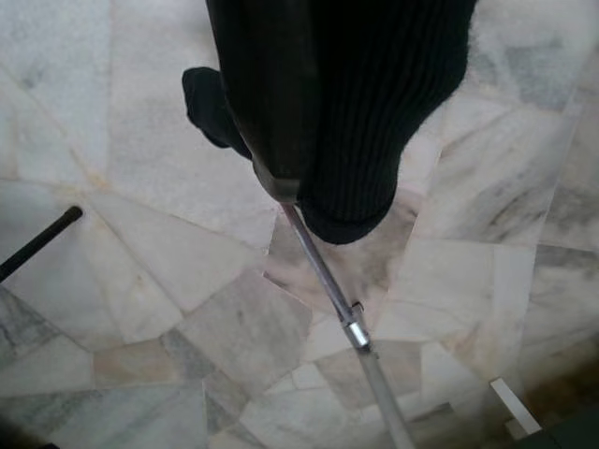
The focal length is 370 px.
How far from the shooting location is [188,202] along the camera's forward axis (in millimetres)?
721

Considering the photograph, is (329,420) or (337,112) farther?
(329,420)

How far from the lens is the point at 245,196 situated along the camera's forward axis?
73.5cm

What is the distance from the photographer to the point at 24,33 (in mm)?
560

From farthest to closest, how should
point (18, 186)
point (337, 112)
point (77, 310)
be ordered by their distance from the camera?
point (77, 310) → point (18, 186) → point (337, 112)

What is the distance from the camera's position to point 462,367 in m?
1.073

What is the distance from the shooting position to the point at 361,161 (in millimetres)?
67

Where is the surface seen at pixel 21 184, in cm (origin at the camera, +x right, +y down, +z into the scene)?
(-49.2, -8.0, 64.9)

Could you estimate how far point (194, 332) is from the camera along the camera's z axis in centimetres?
86.1

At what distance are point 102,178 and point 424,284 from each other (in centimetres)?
73.6

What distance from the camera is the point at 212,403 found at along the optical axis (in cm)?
96.8

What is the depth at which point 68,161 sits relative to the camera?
0.648 metres

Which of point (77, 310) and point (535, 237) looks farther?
point (535, 237)

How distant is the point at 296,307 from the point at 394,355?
0.330m

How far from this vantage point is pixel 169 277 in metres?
0.788

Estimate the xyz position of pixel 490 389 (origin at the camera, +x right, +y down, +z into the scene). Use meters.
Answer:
(0.579, 0.490, 1.143)

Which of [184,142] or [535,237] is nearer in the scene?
[184,142]

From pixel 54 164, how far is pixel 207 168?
259 millimetres

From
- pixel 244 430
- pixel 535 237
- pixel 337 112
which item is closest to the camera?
pixel 337 112

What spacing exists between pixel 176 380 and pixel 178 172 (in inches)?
20.85

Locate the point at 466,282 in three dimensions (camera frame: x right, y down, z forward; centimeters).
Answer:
(41.0, 12.9, 93.1)

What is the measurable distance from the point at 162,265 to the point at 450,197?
0.630 meters

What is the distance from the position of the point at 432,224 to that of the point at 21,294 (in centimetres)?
87.9
